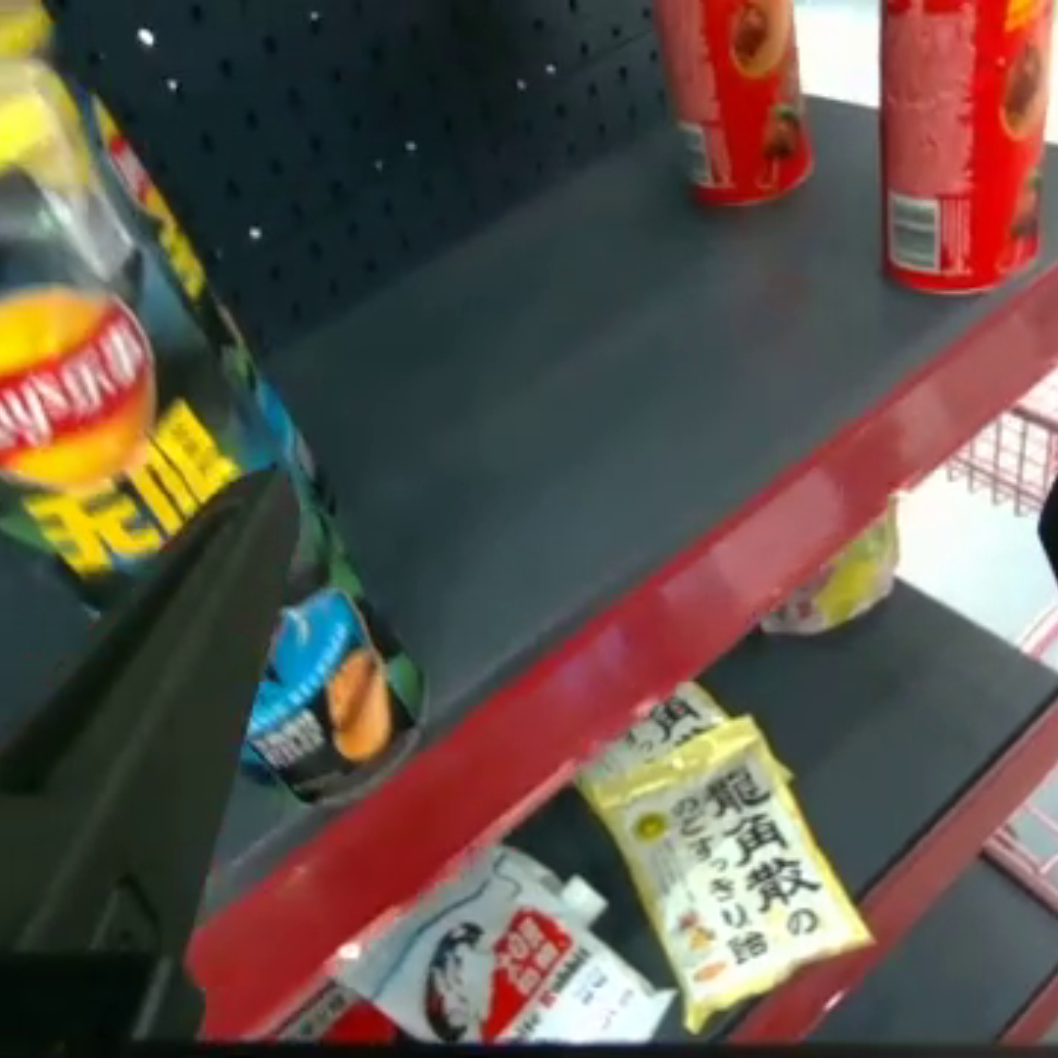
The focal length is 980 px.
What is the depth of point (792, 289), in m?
0.450
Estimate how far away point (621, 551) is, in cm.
35.6
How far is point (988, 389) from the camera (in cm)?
41.3
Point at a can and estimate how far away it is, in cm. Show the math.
Pixel: (962, 216)
Opposite edges: (883, 146), (1041, 146)
Span in pixels = 1041 - 883 = 158 px
Real span ~ 6.0 cm
Distance from the camera = focal length * real span / span in pixels = 980 * 6.0 / 158 = 37.2 cm
